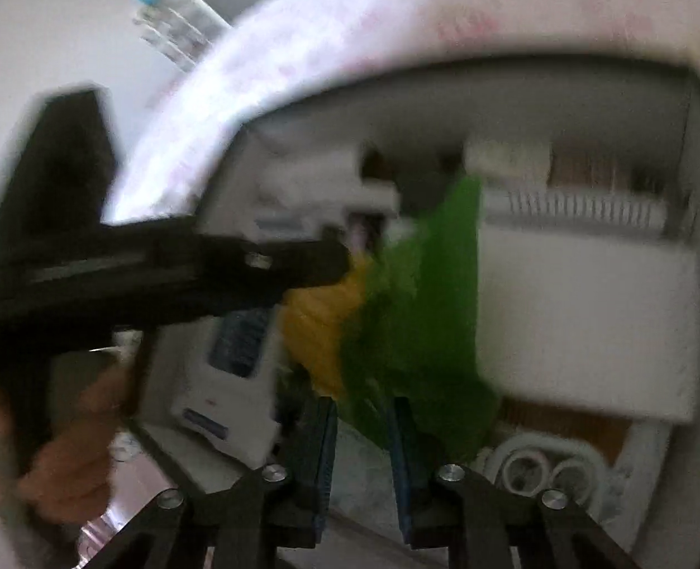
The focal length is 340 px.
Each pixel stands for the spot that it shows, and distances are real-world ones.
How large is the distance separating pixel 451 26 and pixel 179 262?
1.272 ft

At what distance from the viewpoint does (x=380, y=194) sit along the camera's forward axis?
210mm

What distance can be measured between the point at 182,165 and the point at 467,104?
0.561m

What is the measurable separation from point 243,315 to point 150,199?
528 millimetres

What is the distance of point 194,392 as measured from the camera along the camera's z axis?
0.681 ft

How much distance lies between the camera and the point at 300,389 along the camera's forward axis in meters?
0.174

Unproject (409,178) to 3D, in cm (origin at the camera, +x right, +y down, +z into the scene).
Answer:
(3.8, -6.9, 21.2)

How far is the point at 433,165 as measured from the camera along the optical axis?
0.669 ft

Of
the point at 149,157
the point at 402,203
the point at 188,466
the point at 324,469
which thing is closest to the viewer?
the point at 324,469

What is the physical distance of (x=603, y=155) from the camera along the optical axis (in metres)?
0.137

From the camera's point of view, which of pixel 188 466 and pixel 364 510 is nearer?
pixel 364 510

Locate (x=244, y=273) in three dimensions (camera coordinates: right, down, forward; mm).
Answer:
(-36, -4, 115)

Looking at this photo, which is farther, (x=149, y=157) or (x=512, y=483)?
(x=149, y=157)

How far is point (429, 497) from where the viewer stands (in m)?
0.068

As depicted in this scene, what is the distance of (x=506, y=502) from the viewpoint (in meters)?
0.062

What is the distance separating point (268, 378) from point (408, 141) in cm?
16.4

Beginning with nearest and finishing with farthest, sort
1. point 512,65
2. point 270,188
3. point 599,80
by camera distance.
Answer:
point 599,80, point 512,65, point 270,188

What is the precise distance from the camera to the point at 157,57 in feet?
5.918

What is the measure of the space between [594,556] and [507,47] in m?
0.182

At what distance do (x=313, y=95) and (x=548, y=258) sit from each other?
0.165 metres

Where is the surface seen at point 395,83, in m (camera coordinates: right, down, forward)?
(0.023, -0.110, 0.163)

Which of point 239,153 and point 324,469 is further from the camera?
point 239,153

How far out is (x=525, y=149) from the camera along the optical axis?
163mm
